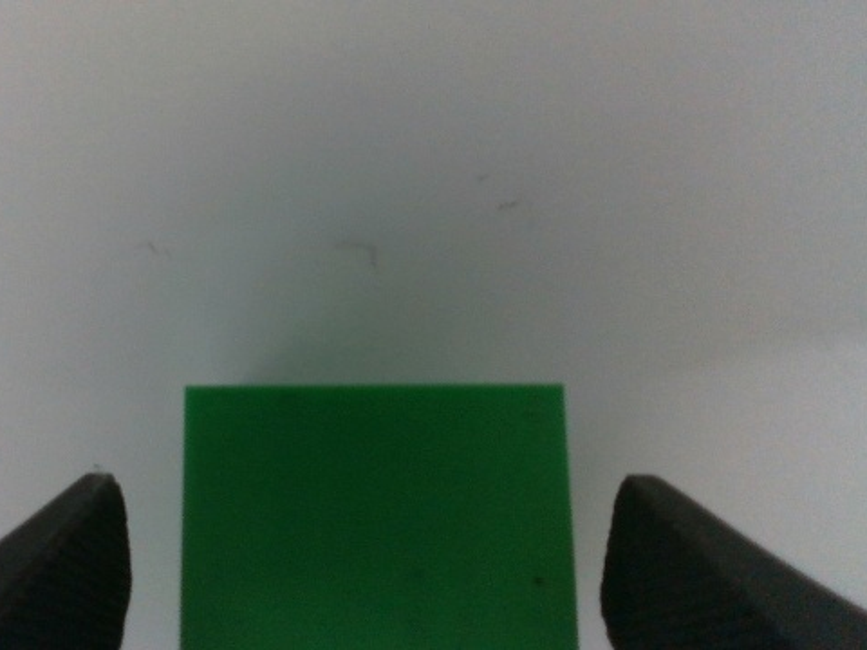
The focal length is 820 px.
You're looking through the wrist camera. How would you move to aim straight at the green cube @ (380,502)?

Correction is 0.2 cm right and 0.6 cm up.

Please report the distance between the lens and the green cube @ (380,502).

Maybe 11.7 cm.

